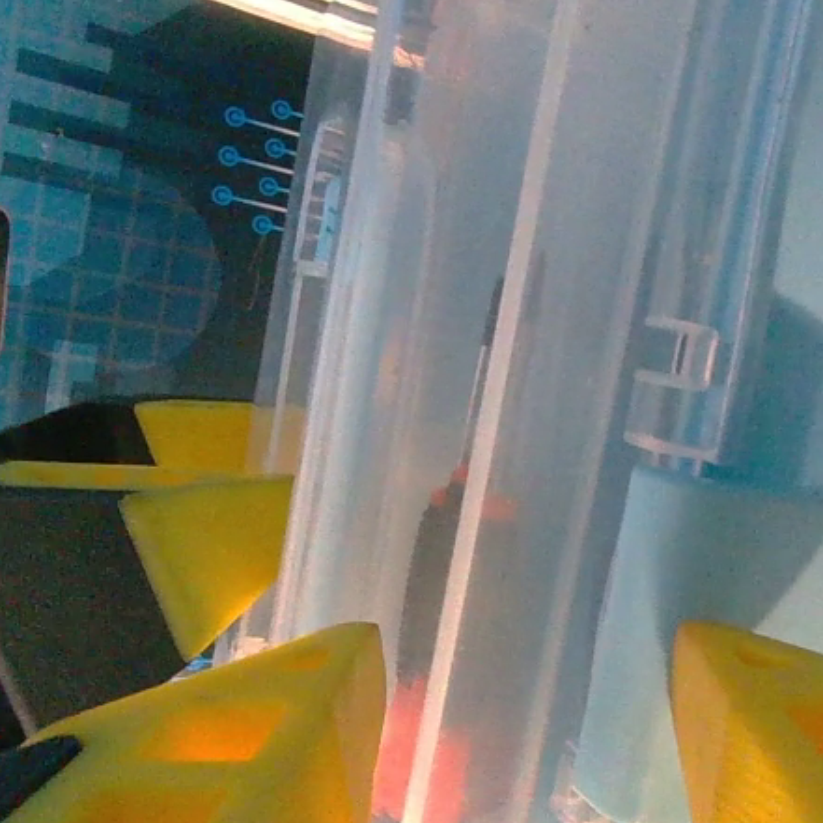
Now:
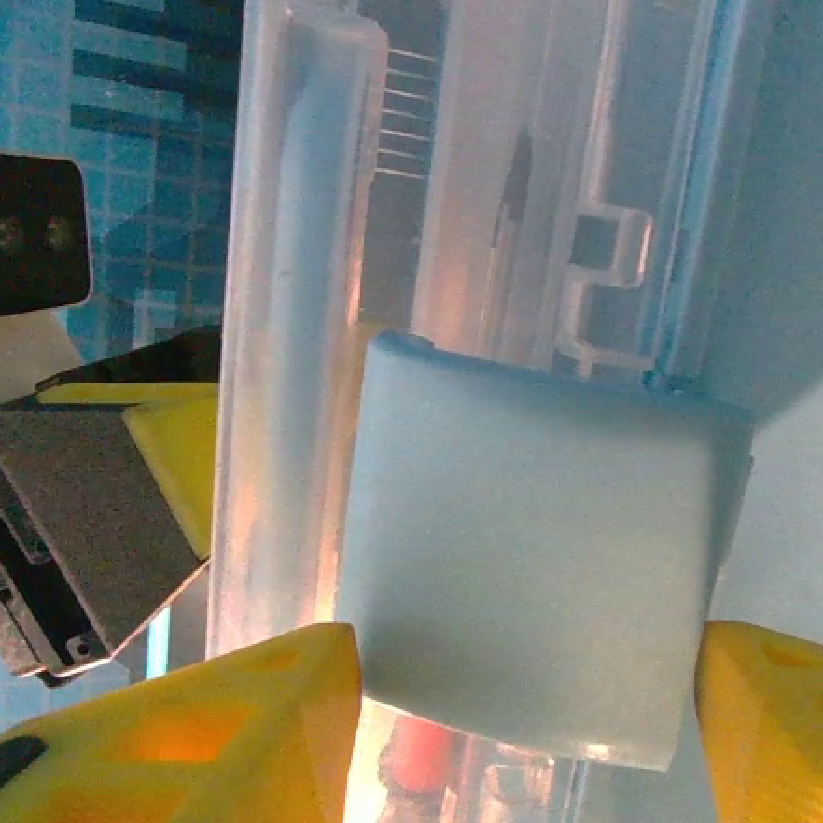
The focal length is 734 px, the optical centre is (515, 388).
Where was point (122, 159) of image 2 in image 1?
[52, 210]
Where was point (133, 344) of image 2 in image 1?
[48, 398]
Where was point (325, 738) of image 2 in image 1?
on the gripper
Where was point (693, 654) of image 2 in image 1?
moved
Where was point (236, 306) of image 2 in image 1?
moved
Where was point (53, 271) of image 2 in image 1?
moved
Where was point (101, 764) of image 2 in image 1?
on the gripper
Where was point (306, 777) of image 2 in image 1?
on the gripper
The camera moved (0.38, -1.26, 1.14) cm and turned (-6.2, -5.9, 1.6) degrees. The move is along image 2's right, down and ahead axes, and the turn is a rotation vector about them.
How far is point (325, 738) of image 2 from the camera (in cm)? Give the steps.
Match in image 1: it moves with the camera, so can't triangulate
Depth ≈ 7.9 cm
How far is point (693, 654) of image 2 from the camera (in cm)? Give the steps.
Match in image 1: it moved, so can't triangulate
Depth ≈ 8.7 cm
